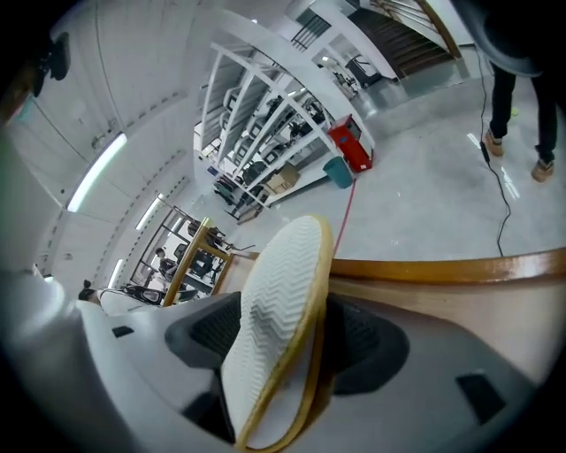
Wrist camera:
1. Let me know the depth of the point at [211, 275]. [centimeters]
around 322.7 centimeters
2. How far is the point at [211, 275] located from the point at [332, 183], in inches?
around 137.5 inches
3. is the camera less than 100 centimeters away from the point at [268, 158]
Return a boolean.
false
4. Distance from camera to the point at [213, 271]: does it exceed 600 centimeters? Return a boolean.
false
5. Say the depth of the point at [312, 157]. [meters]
around 2.019 meters
